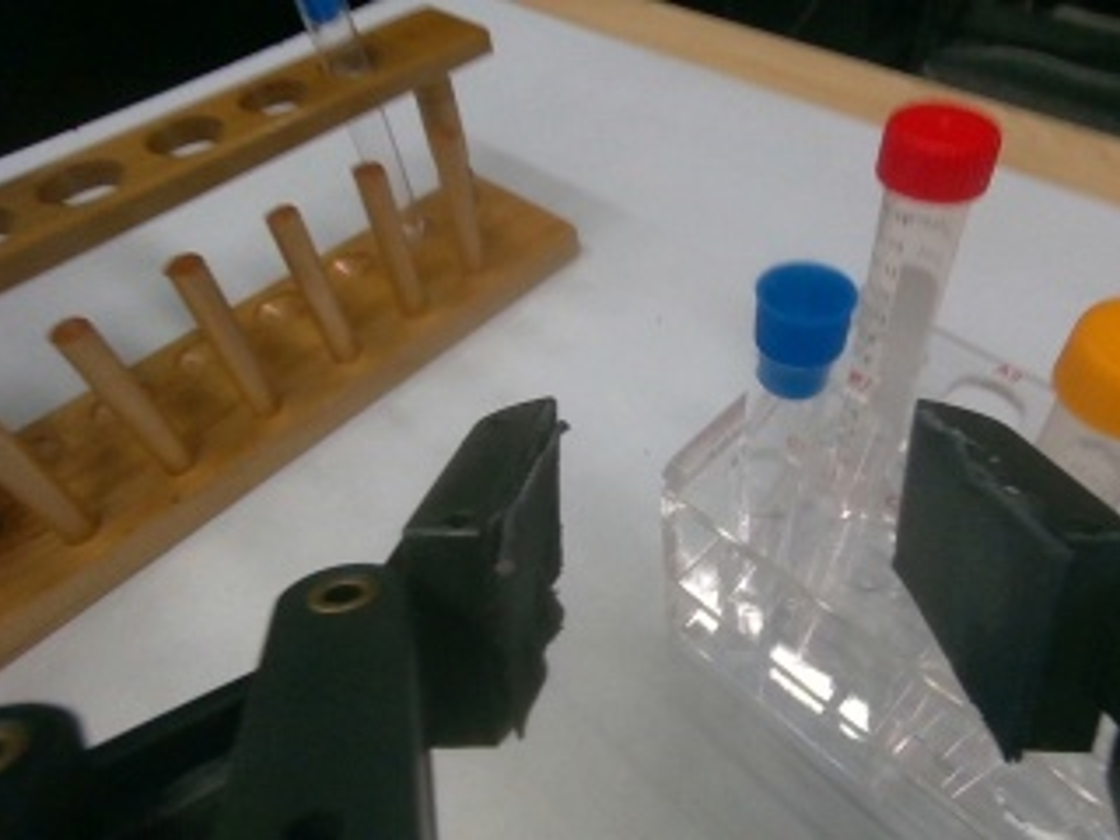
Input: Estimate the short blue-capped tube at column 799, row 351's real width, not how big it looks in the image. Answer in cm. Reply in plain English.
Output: Width-wise, the short blue-capped tube at column 799, row 351 comes in at 1.4 centimetres.
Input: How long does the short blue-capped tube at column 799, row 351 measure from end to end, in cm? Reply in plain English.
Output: Lengthwise, the short blue-capped tube at column 799, row 351 comes in at around 2.2 centimetres.
